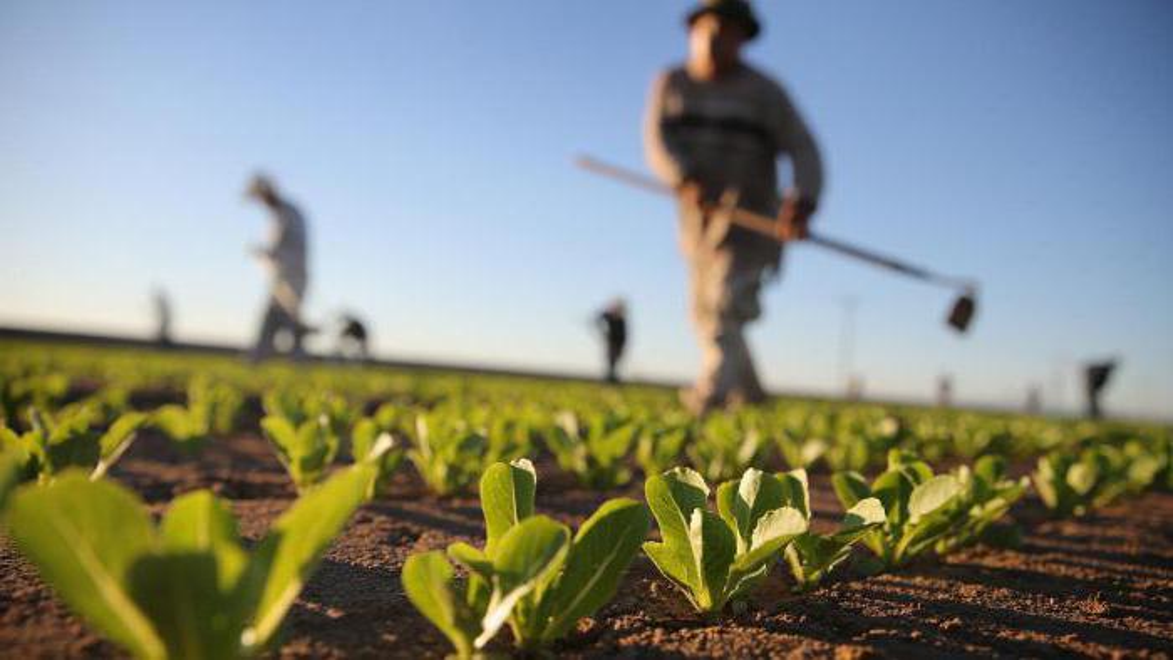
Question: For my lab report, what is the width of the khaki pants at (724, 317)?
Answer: 0.32 m.

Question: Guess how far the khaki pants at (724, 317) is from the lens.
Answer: 3.78 m.

